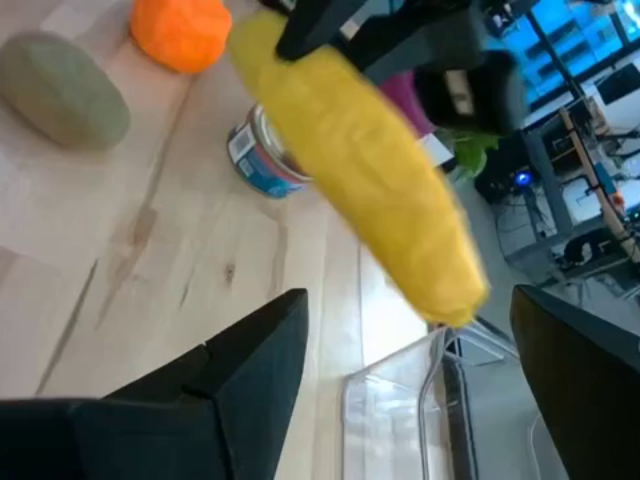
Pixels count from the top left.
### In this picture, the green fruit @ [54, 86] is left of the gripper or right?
left

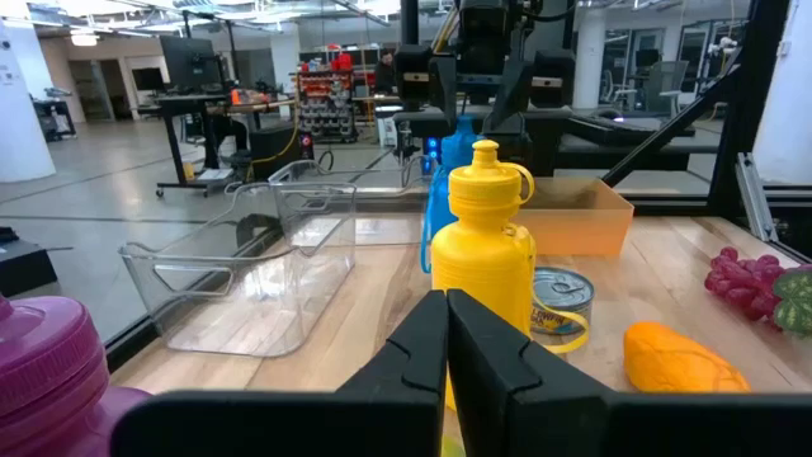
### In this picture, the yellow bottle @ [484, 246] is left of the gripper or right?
right

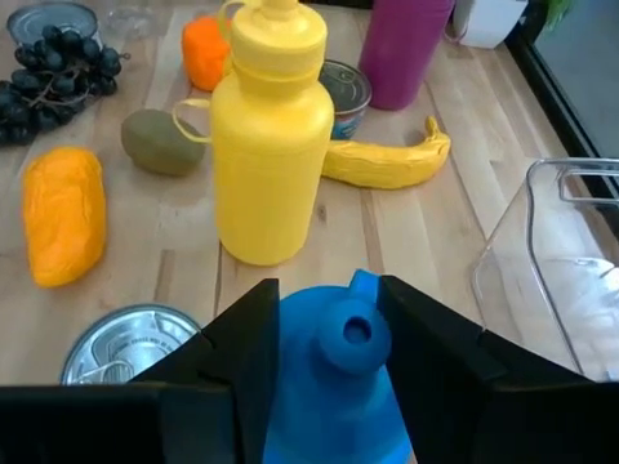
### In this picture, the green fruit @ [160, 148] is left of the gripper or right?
left

